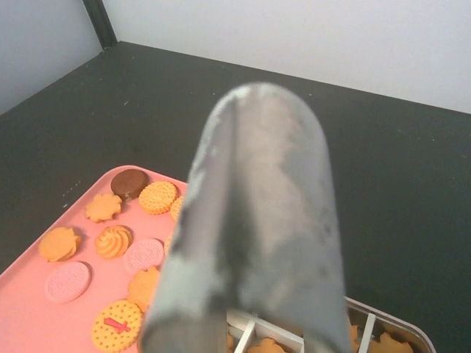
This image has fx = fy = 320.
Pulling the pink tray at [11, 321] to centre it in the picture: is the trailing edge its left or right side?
left
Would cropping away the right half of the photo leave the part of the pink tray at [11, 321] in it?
yes
